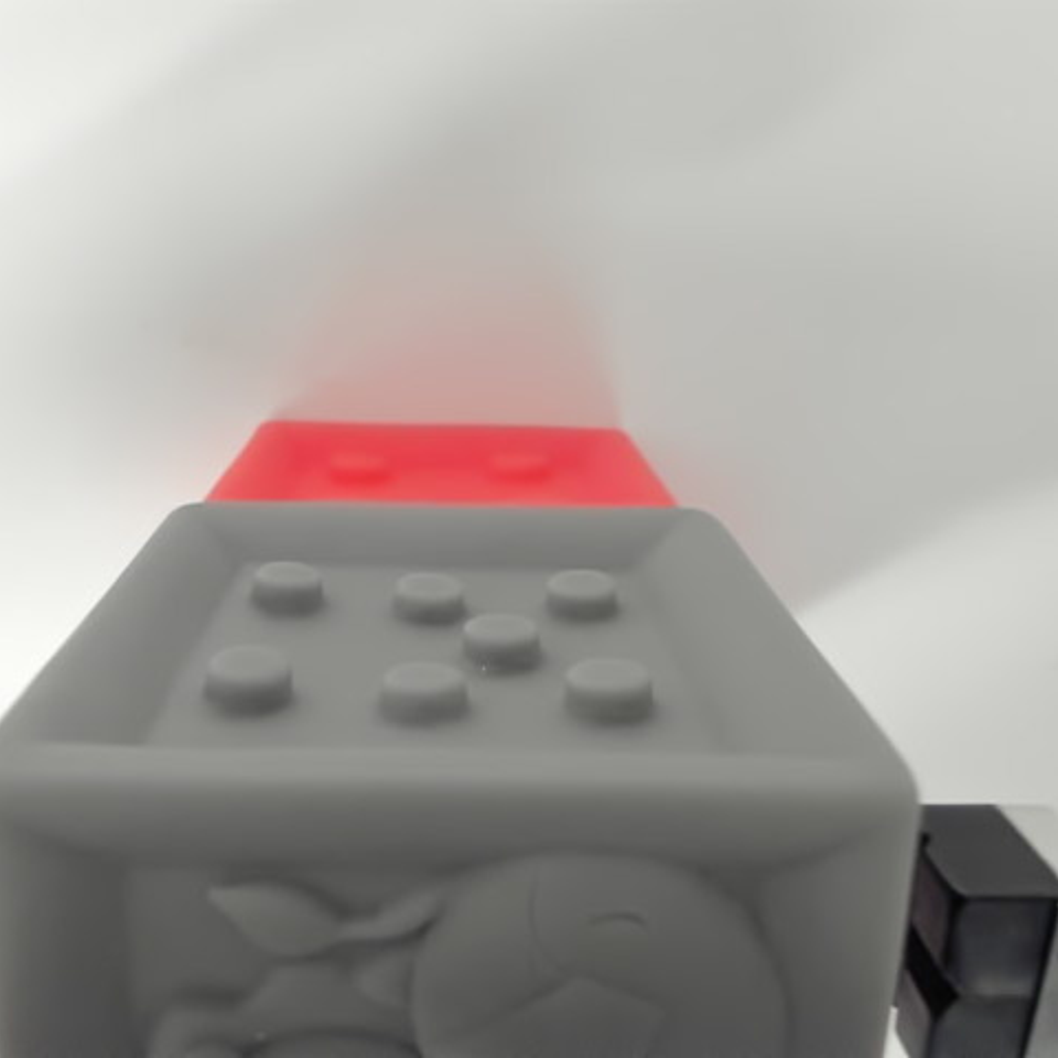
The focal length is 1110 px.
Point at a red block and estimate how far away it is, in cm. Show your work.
Position in the image: (292, 461)
Edges: (237, 460), (649, 467)
Size in the image = √((649 - 237)² + (467 - 460)²) = 412 px
Physical size ≈ 5.6 cm
Distance = focal length × physical size / size in the image = 1110 × 5.6 / 412 = 15.1 cm
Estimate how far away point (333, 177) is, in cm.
15.7
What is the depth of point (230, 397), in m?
0.166
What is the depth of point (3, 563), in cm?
17.5
